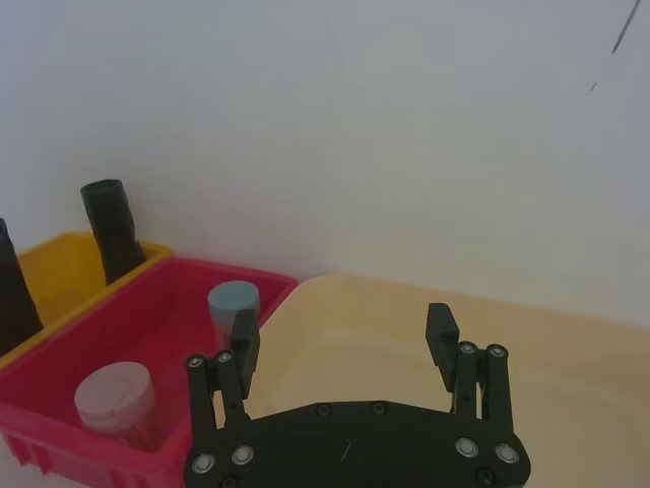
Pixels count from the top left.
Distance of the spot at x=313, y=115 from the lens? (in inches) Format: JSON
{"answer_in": 14.9}
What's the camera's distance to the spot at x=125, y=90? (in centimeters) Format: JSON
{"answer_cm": 43.7}
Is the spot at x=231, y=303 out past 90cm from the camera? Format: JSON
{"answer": false}
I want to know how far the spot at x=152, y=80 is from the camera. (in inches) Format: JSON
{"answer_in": 16.6}
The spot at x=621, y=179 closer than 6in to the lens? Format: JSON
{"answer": false}
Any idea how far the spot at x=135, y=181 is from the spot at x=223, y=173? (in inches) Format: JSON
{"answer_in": 5.1}
